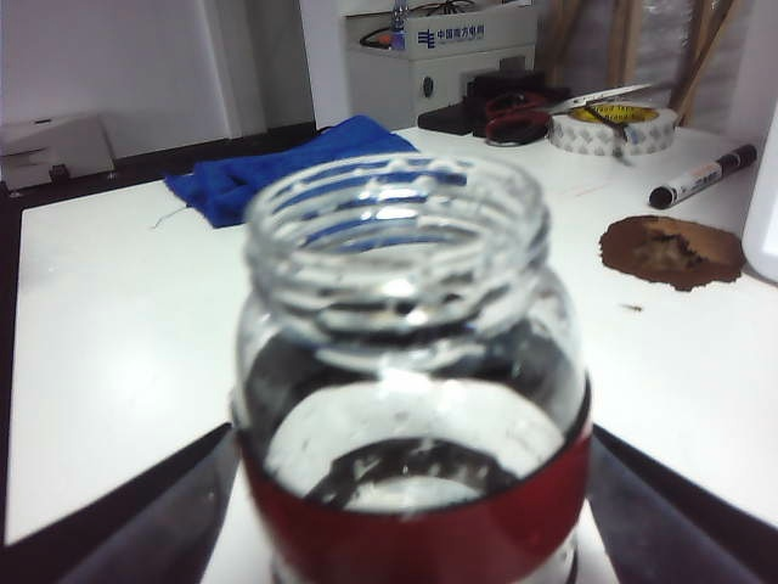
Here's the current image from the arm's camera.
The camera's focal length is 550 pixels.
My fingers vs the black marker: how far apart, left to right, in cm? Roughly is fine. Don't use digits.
twenty-two centimetres right
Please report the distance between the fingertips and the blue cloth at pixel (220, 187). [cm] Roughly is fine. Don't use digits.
forty centimetres
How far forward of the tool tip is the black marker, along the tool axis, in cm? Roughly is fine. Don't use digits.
thirty-four centimetres
